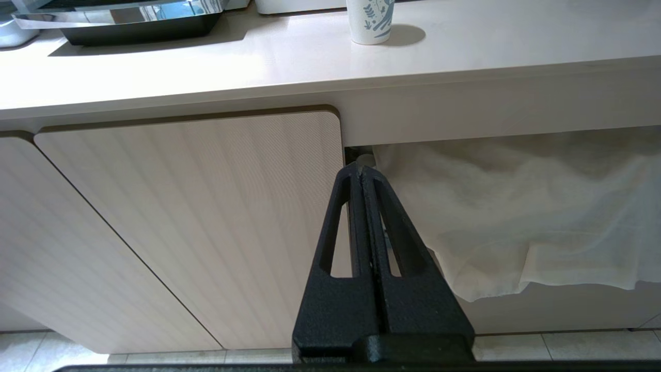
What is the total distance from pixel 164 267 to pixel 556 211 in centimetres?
81.0

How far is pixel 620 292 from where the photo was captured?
2.642 ft

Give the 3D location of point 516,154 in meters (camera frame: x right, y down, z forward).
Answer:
(0.374, -0.070, 0.680)

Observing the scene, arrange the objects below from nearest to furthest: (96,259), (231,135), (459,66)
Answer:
1. (459,66)
2. (231,135)
3. (96,259)

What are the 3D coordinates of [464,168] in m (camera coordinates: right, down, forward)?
(0.278, -0.043, 0.704)

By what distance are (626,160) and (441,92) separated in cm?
50.9

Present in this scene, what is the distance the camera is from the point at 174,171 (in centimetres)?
47.8

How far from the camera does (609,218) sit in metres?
0.686

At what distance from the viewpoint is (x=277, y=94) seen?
0.398 m

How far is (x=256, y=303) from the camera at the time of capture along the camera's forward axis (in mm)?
784

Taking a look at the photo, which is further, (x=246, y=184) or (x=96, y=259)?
(x=96, y=259)

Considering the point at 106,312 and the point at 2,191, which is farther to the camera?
the point at 106,312

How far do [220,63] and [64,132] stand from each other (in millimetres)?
219

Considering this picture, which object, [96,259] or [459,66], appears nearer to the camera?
[459,66]

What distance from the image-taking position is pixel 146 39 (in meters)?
0.508

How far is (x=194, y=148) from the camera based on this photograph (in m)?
0.447

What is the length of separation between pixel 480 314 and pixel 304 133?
29.10 inches

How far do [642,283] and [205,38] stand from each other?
1052mm

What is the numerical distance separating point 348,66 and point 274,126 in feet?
0.385

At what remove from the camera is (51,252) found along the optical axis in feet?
2.067

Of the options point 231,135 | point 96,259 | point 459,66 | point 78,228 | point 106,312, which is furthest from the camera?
point 106,312

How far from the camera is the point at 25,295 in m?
0.756

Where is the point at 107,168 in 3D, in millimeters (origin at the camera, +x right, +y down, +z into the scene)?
(-319, -29, 474)
